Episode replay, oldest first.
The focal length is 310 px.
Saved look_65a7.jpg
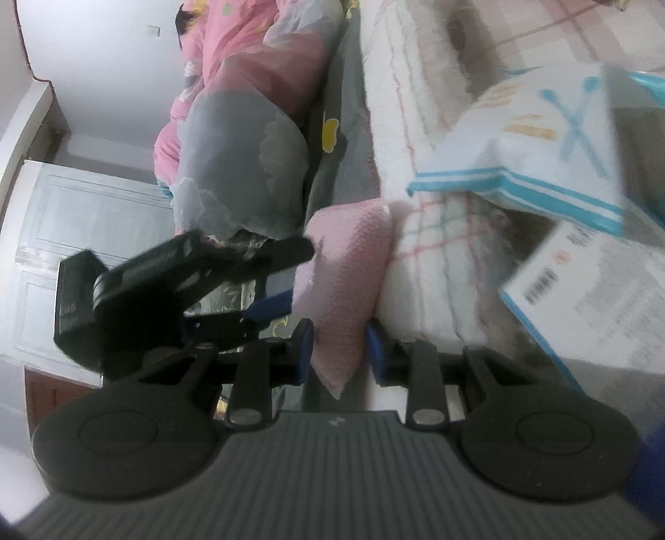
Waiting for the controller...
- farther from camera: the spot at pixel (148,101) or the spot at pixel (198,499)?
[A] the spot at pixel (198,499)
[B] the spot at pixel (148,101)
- B
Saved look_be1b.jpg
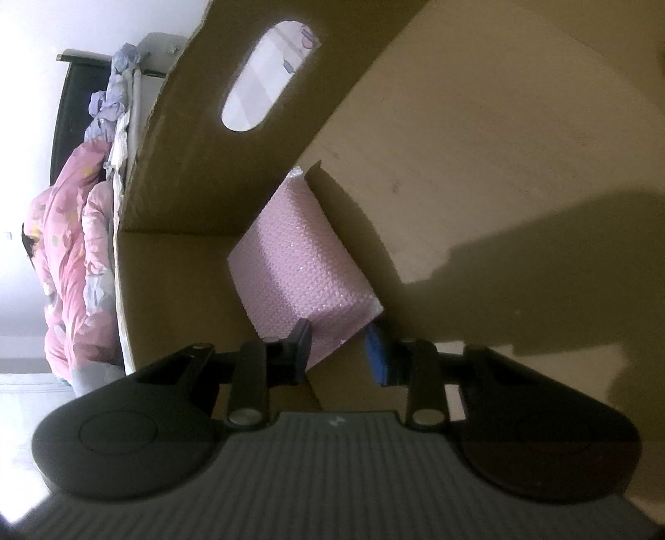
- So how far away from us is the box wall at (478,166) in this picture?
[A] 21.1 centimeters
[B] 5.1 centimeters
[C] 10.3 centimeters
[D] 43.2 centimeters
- C
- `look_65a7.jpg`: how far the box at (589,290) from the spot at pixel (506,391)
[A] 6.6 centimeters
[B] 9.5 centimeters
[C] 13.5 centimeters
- A
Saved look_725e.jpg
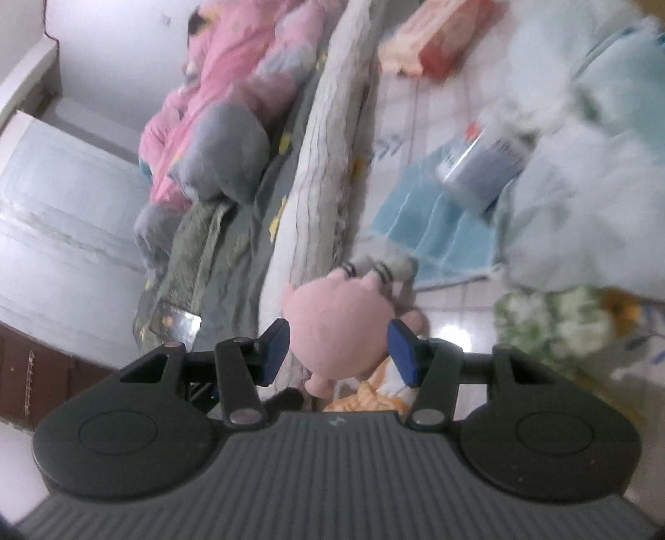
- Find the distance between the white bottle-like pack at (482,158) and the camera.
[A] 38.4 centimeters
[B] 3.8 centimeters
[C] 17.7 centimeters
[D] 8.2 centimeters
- C
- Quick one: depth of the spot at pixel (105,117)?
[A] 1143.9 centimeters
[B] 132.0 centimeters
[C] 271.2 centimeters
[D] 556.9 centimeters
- C
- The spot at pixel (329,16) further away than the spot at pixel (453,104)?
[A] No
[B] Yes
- B
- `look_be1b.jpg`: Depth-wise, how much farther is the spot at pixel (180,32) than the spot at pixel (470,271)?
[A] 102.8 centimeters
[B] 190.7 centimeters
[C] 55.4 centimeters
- A
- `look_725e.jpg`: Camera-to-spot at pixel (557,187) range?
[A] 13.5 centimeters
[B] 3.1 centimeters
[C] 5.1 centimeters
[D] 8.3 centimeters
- A
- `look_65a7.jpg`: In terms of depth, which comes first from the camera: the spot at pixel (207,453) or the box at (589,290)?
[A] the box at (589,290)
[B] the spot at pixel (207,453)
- B
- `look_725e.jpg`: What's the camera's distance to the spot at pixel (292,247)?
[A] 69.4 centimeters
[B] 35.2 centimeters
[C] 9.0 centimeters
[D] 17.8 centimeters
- B
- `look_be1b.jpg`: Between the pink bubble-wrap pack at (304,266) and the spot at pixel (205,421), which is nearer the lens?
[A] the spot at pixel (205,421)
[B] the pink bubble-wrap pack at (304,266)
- A
